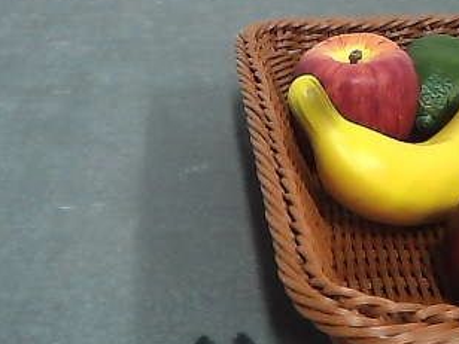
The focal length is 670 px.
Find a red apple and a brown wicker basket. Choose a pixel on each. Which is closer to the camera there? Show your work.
Red apple: pixel (367, 73), depth ≈ 34.4 cm
Brown wicker basket: pixel (356, 274), depth ≈ 30.8 cm
Depths: 30.8 < 34.4
Closer: brown wicker basket
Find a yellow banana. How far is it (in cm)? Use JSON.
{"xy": [394, 180], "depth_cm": 30.5}
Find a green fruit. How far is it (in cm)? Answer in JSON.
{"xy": [449, 64], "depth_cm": 38.8}
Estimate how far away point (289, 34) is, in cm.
44.3
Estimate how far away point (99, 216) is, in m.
0.361
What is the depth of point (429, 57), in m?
0.392
